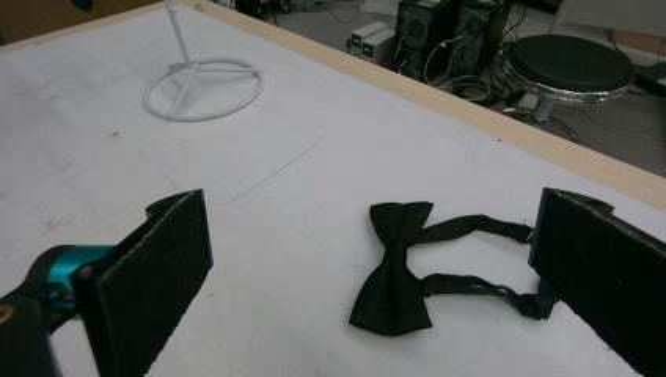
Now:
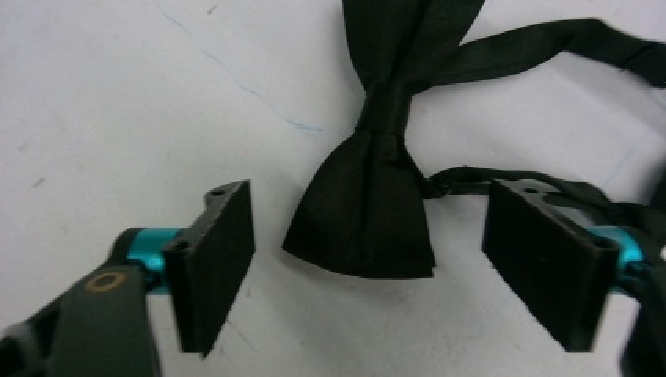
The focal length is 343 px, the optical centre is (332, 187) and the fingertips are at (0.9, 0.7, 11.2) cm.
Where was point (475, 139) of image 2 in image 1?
[442, 268]
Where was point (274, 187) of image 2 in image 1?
[340, 294]
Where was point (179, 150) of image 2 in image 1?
[288, 277]
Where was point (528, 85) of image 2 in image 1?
[463, 244]
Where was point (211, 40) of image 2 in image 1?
[306, 228]
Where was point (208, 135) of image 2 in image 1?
[304, 270]
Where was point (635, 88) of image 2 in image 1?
[515, 245]
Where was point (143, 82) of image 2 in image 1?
[271, 246]
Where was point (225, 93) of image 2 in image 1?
[313, 251]
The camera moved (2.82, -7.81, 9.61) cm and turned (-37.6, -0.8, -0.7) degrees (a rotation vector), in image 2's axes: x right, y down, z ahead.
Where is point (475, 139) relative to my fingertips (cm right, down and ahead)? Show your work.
Match in image 1: (442, 268)
Lens distortion: small
With the camera's turn undone = (442, 268) rotated by (37.6, 0.8, 0.7) degrees = (455, 33)
Disparity in y = 33 - 139 = -106 px
Pixels from centre = 33 - 187 = -154 px
Depth = (focal length * move down - pixels from centre * move ahead) / disparity = (343 * (-7.81) - (-154) * 9.61) / (-106) = (-2678.83 - (-1479.94)) / (-106) = -1198.89 / (-106) = 11.3 cm
Right of the camera = (x - centre x) * depth / focal length = (475 - 332) * 11.3 / 343 = 4.7 cm
Down from the camera = (y - centre y) * depth / focal length = (139 - 187) * 11.3 / 343 = -1.6 cm
Offset = (right, down, depth) - fingertips = (4.7, -1.6, 11.3) - (0.9, 0.7, 11.2) = (3.8, -2.3, 0.1) cm
Between the fingers? no
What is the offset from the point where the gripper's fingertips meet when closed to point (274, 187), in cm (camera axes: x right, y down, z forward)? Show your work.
Match in image 1: (340, 294)
Lens distortion: small
With the camera's turn undone = (340, 294) rotated by (37.6, 0.8, 0.7) degrees = (345, 60)
Disparity in y = 60 - 187 = -127 px
Pixels from centre = 60 - 187 = -127 px
Depth = (focal length * move down - pixels from centre * move ahead) / disparity = (343 * (-7.81) - (-127) * 9.61) / (-127) = (-2678.83 - (-1220.47)) / (-127) = -1458.36 / (-127) = 11.5 cm
Right of the camera = (x - centre x) * depth / focal length = (274 - 332) * 11.5 / 343 = -1.9 cm
Down from the camera = (y - centre y) * depth / focal length = (187 - 187) * 11.5 / 343 = 0.0 cm
Offset = (right, down, depth) - fingertips = (-1.9, 0.0, 11.5) - (0.9, 0.7, 11.2) = (-2.8, -0.7, 0.3) cm
Between the fingers? maybe
